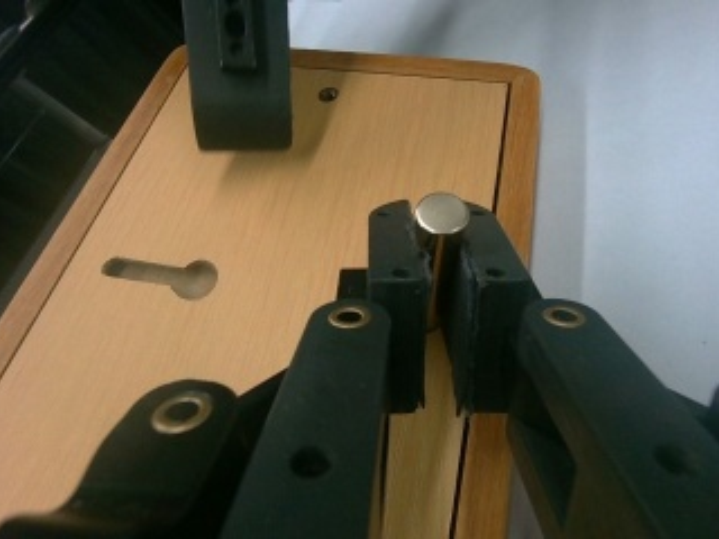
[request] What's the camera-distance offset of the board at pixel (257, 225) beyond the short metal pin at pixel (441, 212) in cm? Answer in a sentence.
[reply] The depth of the board at pixel (257, 225) exceeds that of the short metal pin at pixel (441, 212) by 3.4 cm.
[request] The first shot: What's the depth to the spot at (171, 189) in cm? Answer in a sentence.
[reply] The camera depth at the spot at (171, 189) is 13.9 cm.
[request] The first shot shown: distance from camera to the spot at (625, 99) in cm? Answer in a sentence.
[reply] From the look of it, the spot at (625, 99) is 14.3 cm from the camera.
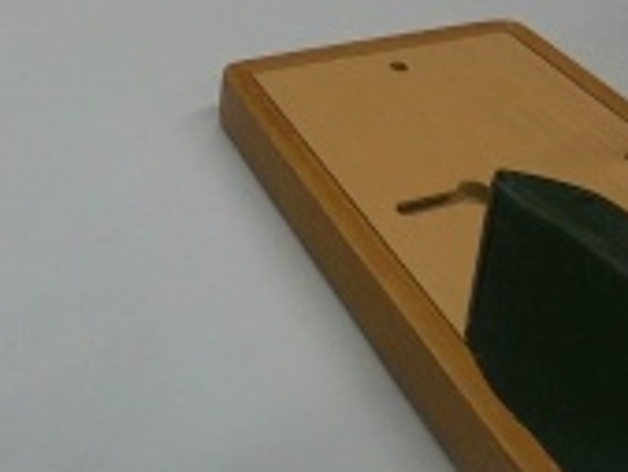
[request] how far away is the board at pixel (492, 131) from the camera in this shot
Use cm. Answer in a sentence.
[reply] The board at pixel (492, 131) is at a depth of 26.7 cm.
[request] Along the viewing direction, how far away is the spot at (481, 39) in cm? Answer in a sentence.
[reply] From the viewpoint of this photo, the spot at (481, 39) is 31.3 cm away.
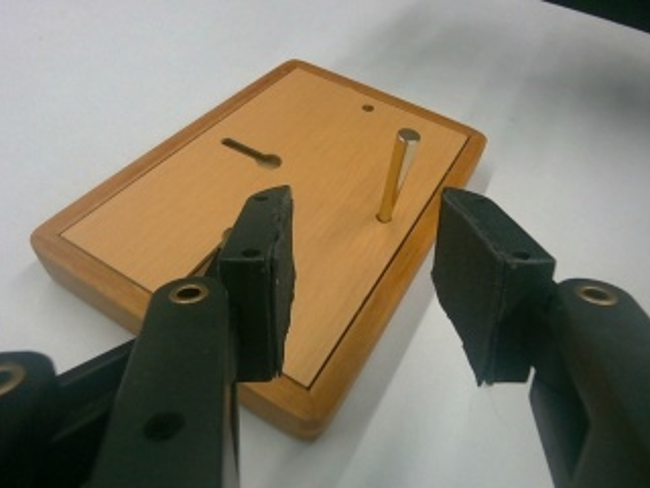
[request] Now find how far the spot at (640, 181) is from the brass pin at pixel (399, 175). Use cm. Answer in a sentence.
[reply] In the real scene, the brass pin at pixel (399, 175) and the spot at (640, 181) are separated by 18.0 cm, point to point.
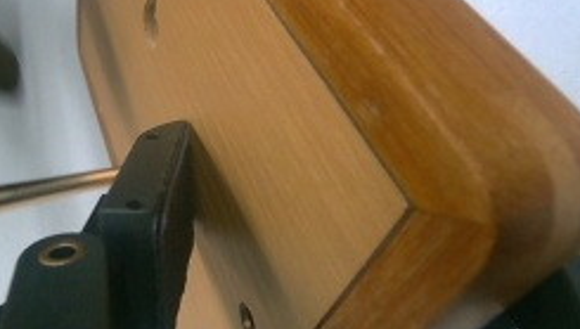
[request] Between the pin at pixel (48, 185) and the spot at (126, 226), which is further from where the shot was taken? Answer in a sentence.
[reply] Of the spot at (126, 226) and the pin at pixel (48, 185), the camera is farther from the pin at pixel (48, 185).
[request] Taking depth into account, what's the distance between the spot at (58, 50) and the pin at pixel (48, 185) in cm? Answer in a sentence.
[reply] Going straight from the spot at (58, 50) to the pin at pixel (48, 185) covers 11.9 cm.
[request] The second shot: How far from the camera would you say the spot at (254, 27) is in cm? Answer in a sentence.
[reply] The distance between the lens and the spot at (254, 27) is 34.6 cm.
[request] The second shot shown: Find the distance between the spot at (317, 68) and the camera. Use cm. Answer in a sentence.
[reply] The range from the camera to the spot at (317, 68) is 28.2 cm.
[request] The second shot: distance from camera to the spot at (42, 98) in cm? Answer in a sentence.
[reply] Seen from the camera, the spot at (42, 98) lies at a depth of 28.4 cm.
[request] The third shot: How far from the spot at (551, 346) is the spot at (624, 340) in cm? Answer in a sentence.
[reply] Measured in 3D, the distance from the spot at (624, 340) to the spot at (551, 346) is 1.3 cm.
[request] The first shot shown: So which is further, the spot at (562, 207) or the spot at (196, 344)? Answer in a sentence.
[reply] Between the spot at (562, 207) and the spot at (196, 344), the one lying at greater depth is the spot at (562, 207).
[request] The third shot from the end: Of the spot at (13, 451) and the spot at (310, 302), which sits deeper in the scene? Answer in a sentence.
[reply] From the camera's viewpoint, the farther of the spot at (13, 451) and the spot at (310, 302) is the spot at (310, 302).
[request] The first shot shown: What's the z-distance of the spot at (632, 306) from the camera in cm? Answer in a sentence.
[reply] Along the camera's viewing axis, the spot at (632, 306) is 11.0 cm out.
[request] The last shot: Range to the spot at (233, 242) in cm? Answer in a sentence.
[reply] The z-distance from the camera to the spot at (233, 242) is 9.1 cm.
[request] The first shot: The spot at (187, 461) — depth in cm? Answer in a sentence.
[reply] The spot at (187, 461) has a depth from the camera of 5.4 cm.
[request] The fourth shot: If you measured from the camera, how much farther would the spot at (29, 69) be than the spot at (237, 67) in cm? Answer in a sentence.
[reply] The depth gap between the spot at (237, 67) and the farther spot at (29, 69) is 15.4 cm.
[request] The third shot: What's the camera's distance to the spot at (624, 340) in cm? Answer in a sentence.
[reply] Measured from the camera, the spot at (624, 340) is 6.3 cm away.
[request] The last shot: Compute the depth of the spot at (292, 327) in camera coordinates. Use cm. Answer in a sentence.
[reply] The camera's distance to the spot at (292, 327) comes out to 7.8 cm.
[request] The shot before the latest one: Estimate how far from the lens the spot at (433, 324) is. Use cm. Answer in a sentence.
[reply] From where the picture was taken, the spot at (433, 324) is about 17.2 cm away.
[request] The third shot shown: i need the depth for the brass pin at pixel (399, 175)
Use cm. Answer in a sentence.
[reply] In camera coordinates, the brass pin at pixel (399, 175) has a depth of 16.4 cm.
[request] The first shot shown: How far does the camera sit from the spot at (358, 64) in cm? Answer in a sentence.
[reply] Seen from the camera, the spot at (358, 64) lies at a depth of 15.7 cm.
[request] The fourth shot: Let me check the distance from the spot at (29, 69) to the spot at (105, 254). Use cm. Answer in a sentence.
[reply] The 3D distance between the spot at (29, 69) and the spot at (105, 254) comes to 20.0 cm.
